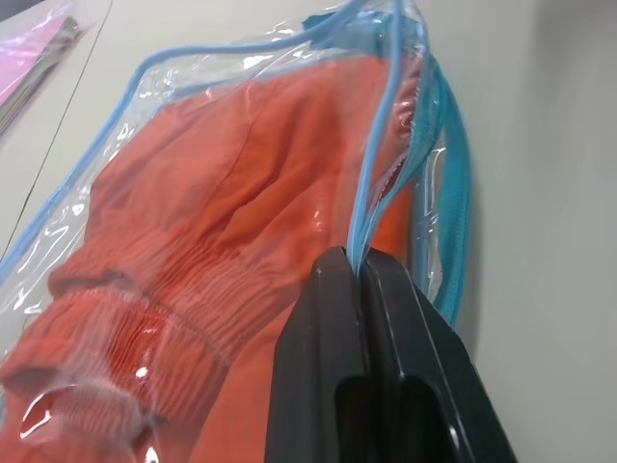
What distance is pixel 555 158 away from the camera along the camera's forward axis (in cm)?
15.3

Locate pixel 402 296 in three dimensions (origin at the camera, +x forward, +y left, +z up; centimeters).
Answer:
(7.0, -1.7, -1.2)

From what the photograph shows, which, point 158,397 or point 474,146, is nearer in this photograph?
point 158,397

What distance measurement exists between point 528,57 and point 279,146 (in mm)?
140

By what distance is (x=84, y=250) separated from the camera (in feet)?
0.501

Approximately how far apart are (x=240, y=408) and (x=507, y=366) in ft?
0.264

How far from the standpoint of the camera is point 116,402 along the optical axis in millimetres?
114

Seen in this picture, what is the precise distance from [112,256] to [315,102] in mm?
102

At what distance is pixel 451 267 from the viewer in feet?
0.425

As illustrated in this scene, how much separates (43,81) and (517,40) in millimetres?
448

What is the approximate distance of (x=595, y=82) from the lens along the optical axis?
169 millimetres

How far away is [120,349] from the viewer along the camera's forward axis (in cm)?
11.9

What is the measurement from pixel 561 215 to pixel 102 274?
0.171 metres

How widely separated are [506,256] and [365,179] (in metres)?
0.060

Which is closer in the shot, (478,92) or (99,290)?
(99,290)

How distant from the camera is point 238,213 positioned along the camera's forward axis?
0.470 feet

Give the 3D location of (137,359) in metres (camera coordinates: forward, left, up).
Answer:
(0.116, 0.053, -0.039)

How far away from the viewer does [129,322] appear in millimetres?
123

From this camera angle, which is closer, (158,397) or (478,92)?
(158,397)

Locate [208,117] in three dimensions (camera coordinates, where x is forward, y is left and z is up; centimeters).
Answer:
(18.2, 4.8, 5.6)

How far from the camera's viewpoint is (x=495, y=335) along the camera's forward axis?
0.121 m
